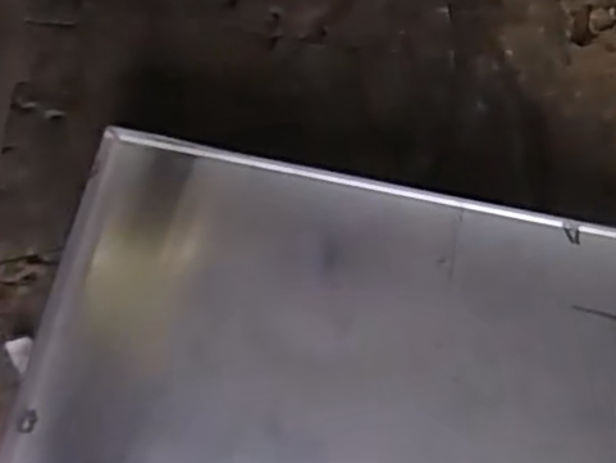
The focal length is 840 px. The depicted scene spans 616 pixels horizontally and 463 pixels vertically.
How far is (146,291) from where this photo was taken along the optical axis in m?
0.53

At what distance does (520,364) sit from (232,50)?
27.3cm

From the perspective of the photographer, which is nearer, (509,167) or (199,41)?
(509,167)

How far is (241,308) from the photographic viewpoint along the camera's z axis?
1.674 feet

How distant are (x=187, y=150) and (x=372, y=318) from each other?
0.15m

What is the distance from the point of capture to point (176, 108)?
54.5 centimetres

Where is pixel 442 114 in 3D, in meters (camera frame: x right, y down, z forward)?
(0.085, -0.074, 0.521)

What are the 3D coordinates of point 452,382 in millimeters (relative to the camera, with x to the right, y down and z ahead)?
(83, 86, 483)

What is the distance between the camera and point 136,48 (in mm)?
570

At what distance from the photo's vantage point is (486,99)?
0.52 m

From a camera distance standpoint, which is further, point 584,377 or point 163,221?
point 163,221

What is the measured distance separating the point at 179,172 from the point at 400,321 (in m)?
0.16

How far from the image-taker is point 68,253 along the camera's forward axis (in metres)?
0.54

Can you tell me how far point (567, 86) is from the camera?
1.687ft

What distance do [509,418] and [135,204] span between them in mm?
258

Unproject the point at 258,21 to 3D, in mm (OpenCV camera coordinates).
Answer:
(-33, -141, 563)

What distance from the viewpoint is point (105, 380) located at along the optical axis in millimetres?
517

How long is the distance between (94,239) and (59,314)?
0.05 m

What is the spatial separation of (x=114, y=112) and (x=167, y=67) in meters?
0.04

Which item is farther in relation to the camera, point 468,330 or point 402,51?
point 402,51

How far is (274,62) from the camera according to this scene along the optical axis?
54.7 centimetres
